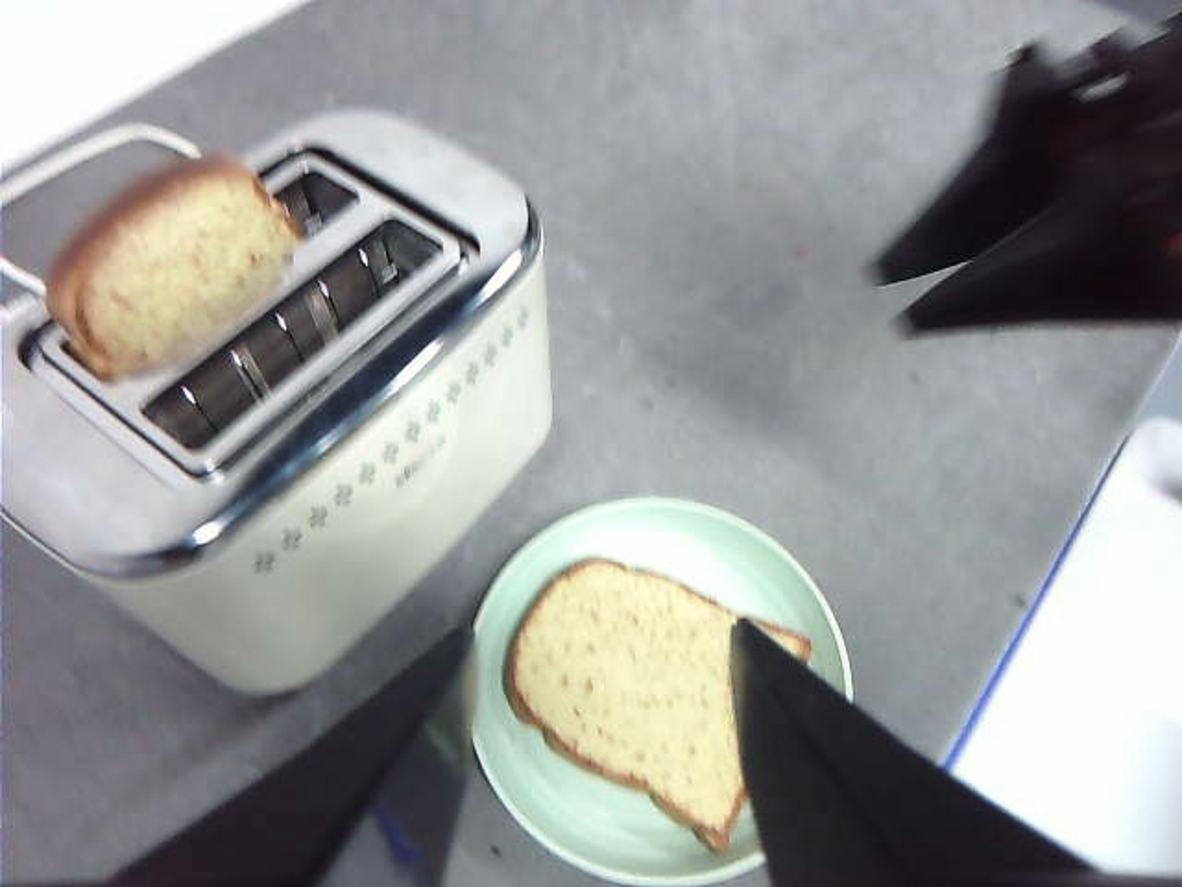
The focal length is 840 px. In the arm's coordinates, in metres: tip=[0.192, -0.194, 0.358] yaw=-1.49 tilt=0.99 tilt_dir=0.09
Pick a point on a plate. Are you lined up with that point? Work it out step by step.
Plate: at (597, 823)
Spot straight below the gripper: below the image
Offset right in the image ≈ -0.012 m
Offset up in the image ≈ 0.045 m
Image right, in the arm's axes = (cos(yaw), sin(yaw)) = (cos(-1.49), sin(-1.49)) = (0.081, -0.997)
Image up, in the arm's axes = (-sin(yaw), cos(yaw)) = (0.997, 0.081)
Move = offset right × image right + offset up × image up = -0.012 × (0.081, -0.997) + 0.045 × (0.997, 0.081) = (0.044, 0.016) m
Goal = tip + move = (0.192, -0.194) + (0.044, 0.016) = (0.236, -0.178) m
Length of the move = √(0.044² + 0.016²) = 0.047 m
Lined up (within 0.02 m)? 0.047 ≥ 0.02, so no
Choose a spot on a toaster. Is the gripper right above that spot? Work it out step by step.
Toaster: at (261, 490)
Spot straight below the gripper: below the image
Offset right in the image ≈ -0.133 m
Offset up in the image ≈ 0.124 m
Image right, in the arm's axes = (cos(yaw), sin(yaw)) = (cos(-1.49), sin(-1.49)) = (0.081, -0.997)
Image up, in the arm's axes = (-sin(yaw), cos(yaw)) = (0.997, 0.081)
Move = offset right × image right + offset up × image up = -0.133 × (0.081, -0.997) + 0.124 × (0.997, 0.081) = (0.113, 0.143) m
Goal = tip + move = (0.192, -0.194) + (0.113, 0.143) = (0.305, -0.051) m
Length of the move = √(0.113² + 0.143²) = 0.182 m
Lined up (within 0.02 m)? 0.182 ≥ 0.02, so no
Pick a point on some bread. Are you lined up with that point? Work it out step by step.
Bread: at (617, 666)
Spot straight below the gripper: below the image
Offset right in the image ≈ -0.002 m
Offset up in the image ≈ 0.115 m
Image right, in the arm's axes = (cos(yaw), sin(yaw)) = (cos(-1.49), sin(-1.49)) = (0.081, -0.997)
Image up, in the arm's axes = (-sin(yaw), cos(yaw)) = (0.997, 0.081)
Move = offset right × image right + offset up × image up = -0.002 × (0.081, -0.997) + 0.115 × (0.997, 0.081) = (0.114, 0.011) m
Goal = tip + move = (0.192, -0.194) + (0.114, 0.011) = (0.306, -0.183) m
Length of the move = √(0.114² + 0.011²) = 0.115 m
Lined up (within 0.02 m)? 0.115 ≥ 0.02, so no
